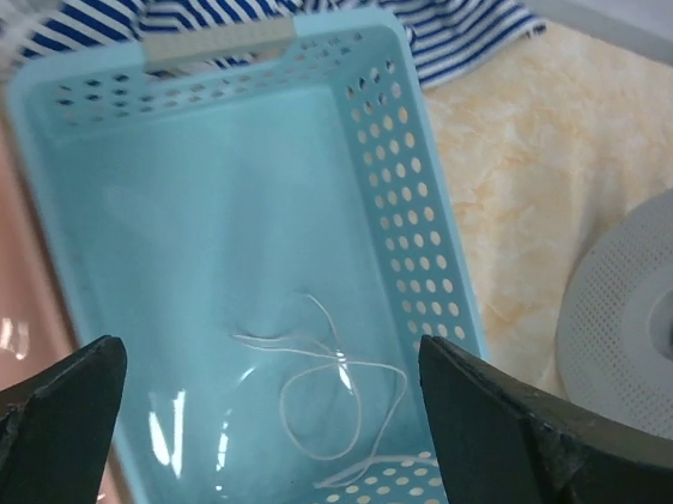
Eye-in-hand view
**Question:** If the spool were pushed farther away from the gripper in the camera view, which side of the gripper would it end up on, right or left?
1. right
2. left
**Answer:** 1.

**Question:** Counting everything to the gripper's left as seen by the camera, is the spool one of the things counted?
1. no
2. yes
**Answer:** 1.

